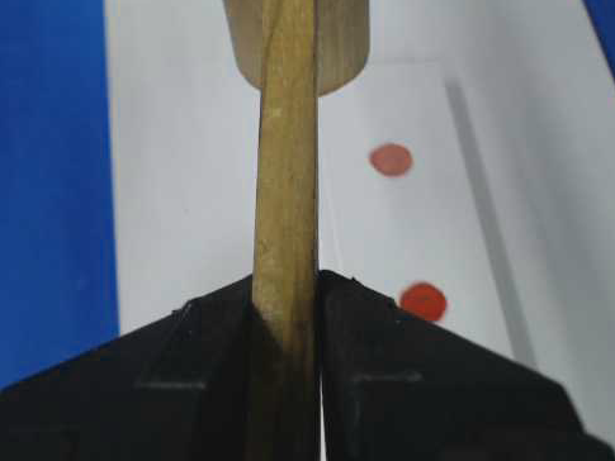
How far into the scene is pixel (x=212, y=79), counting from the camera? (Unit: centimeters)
36.7 centimeters

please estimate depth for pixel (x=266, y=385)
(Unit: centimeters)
12.5 centimeters

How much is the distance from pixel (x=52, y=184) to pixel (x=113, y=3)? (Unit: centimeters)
10.0 centimeters

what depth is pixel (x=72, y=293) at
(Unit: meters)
0.318 meters

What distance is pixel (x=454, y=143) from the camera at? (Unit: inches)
13.0 inches

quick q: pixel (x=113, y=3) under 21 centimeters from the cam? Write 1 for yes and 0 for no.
0

